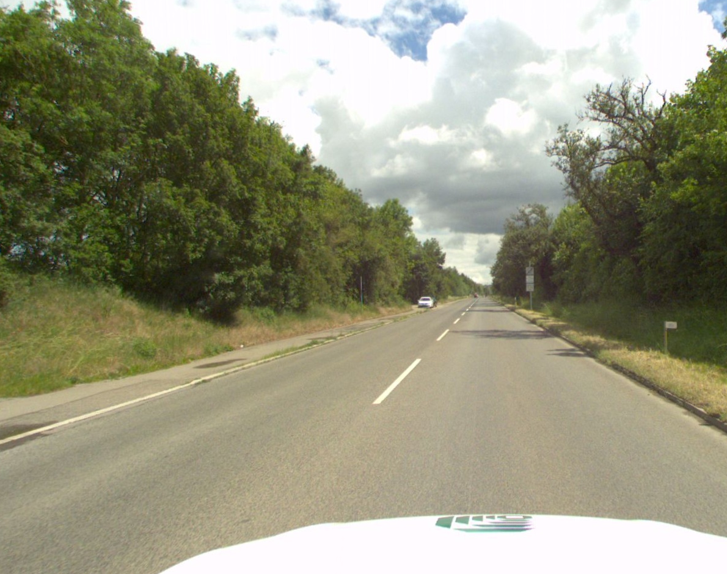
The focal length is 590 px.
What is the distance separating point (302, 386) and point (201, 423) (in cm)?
301

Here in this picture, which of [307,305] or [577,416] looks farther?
[307,305]

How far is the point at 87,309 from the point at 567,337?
14.1 meters

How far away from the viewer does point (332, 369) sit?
13.2 m

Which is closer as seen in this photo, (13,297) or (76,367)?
(76,367)

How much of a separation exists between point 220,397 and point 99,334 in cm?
790

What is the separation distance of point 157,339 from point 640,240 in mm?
17067

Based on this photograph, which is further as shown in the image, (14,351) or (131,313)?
(131,313)

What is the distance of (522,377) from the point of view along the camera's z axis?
1033 cm

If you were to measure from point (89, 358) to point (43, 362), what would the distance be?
99cm

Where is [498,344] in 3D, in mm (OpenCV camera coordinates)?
(4106, 1682, 17228)

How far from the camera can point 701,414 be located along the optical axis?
664 cm

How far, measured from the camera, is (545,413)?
7075 mm

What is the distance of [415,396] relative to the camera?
879 cm

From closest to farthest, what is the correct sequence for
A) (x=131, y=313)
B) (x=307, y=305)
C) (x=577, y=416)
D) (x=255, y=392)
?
(x=577, y=416)
(x=255, y=392)
(x=131, y=313)
(x=307, y=305)

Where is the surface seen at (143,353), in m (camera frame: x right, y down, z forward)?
(-5.25, 1.64, 16.05)

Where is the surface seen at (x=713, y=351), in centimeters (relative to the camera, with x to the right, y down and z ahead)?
(803, 147, 1236)

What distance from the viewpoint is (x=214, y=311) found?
2322 centimetres

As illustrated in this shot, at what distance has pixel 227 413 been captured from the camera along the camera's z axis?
8714 millimetres

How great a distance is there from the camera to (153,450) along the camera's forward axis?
22.3 feet

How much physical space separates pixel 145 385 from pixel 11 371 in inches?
96.2

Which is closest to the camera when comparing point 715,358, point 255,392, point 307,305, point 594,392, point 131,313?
point 594,392

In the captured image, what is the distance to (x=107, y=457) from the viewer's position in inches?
266
